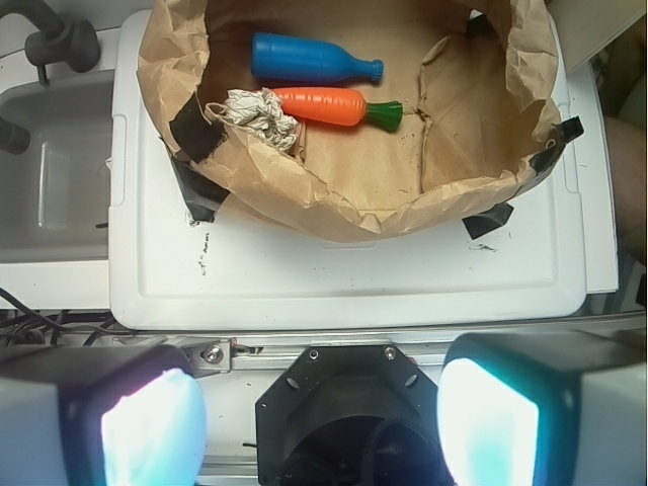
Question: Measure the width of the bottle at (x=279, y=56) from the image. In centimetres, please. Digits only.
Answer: 3.3

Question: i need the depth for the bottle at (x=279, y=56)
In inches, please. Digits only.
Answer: 10.1

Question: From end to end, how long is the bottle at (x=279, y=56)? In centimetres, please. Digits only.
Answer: 10.9

